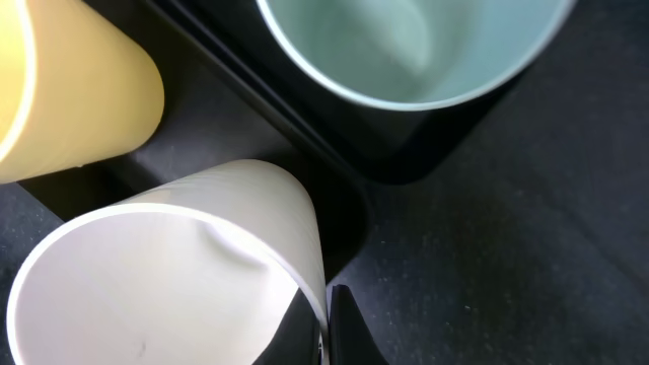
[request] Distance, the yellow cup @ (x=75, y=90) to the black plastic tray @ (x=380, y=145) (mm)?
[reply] 119 mm
